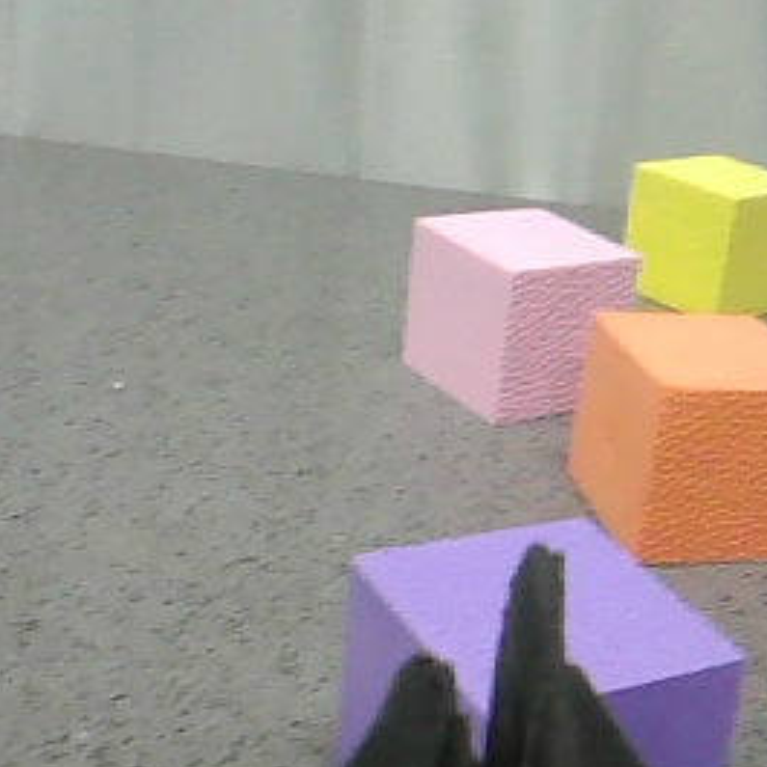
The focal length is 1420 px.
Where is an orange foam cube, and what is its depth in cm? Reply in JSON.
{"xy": [707, 418], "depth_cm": 41.0}
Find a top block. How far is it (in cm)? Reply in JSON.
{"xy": [719, 224], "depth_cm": 62.3}
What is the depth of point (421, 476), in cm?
46.5
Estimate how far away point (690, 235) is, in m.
0.637
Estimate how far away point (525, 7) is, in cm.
76.3
